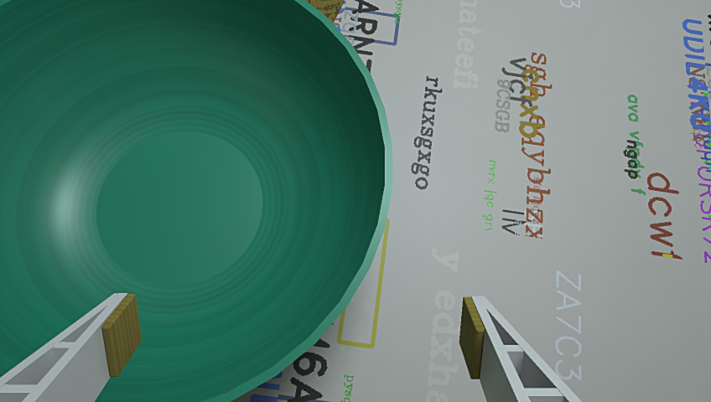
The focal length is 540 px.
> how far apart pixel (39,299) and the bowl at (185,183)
7.7 cm.
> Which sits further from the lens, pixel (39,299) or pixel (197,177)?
Pixel (197,177).
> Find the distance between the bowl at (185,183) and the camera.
25.5 cm.
